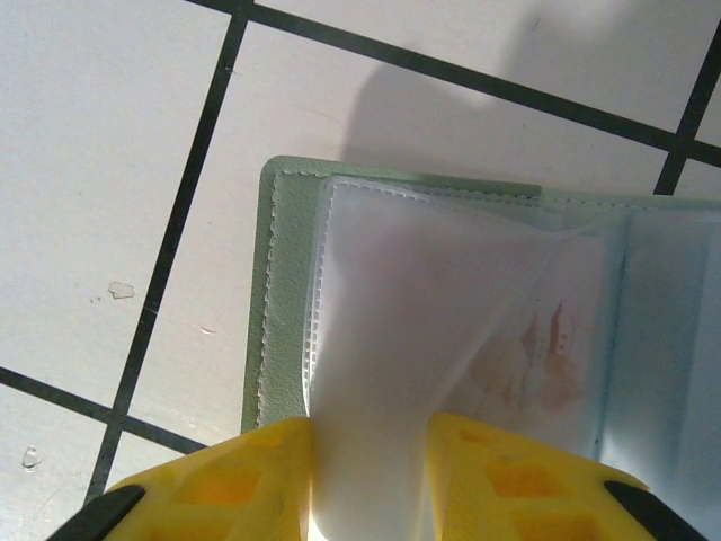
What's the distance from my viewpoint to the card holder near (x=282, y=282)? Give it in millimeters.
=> about 101 millimeters
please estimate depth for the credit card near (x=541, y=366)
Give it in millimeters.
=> about 94 millimeters
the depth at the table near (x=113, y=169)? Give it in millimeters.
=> about 104 millimeters
